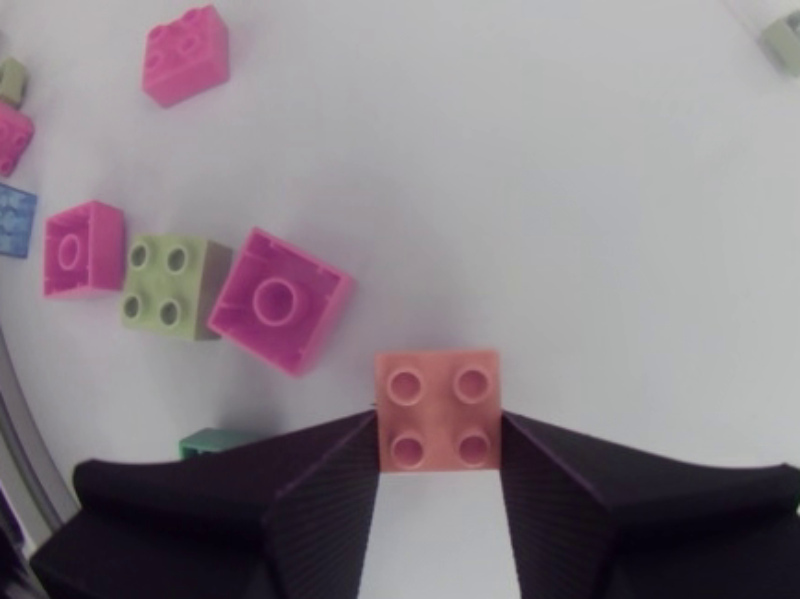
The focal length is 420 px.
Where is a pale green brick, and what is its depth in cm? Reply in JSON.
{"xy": [176, 286], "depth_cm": 10.8}
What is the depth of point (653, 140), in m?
0.138
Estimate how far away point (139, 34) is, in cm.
12.7
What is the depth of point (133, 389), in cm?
12.4
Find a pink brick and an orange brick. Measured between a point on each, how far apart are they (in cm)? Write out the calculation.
Pink brick: pixel (281, 301), depth ~ 11.3 cm
Orange brick: pixel (439, 410), depth ~ 9.9 cm
Offset in the image plane ~ 5.2 cm
Depth offset = 11.3 - 9.9 = 1.4 cm
Straight-line distance = sqrt(offset in the image plane**2 + depth offset**2) = sqrt(5.2**2 + 1.4**2) = 5.4 cm
